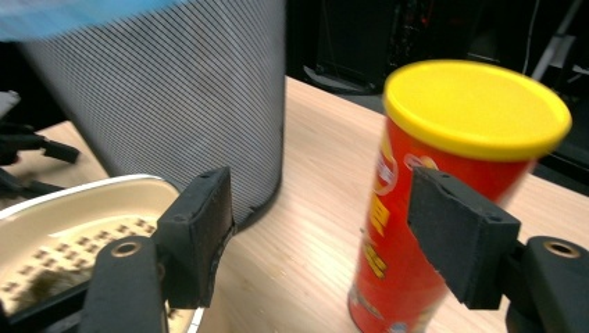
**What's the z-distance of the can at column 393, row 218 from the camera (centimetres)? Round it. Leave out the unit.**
16

